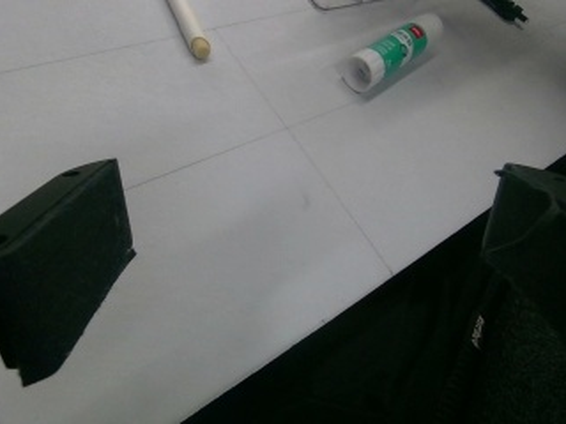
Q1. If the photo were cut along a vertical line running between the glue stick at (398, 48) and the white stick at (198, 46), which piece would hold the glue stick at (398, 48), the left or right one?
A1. Right.

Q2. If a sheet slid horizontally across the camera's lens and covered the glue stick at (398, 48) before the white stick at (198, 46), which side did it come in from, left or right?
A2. Right.

